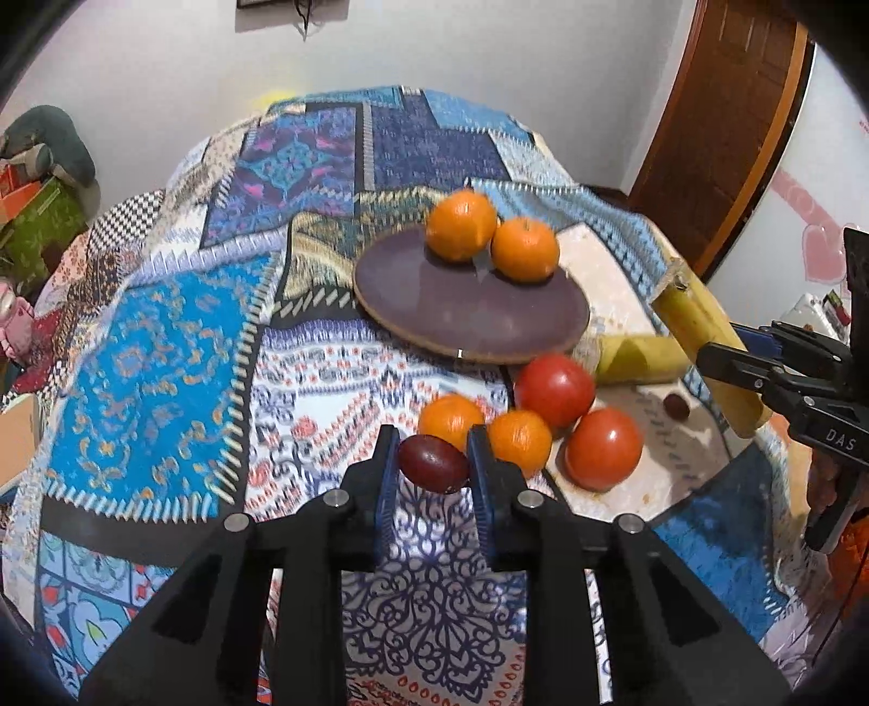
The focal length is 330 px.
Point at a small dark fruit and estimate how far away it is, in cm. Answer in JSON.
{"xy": [433, 464], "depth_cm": 10.9}
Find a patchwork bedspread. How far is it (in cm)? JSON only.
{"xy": [209, 373], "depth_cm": 19.1}
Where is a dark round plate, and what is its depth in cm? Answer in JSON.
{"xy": [466, 312], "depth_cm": 25.2}
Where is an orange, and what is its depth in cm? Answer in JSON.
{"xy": [460, 226], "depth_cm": 26.7}
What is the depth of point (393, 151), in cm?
41.1
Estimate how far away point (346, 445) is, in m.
0.173
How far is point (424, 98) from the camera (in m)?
0.523
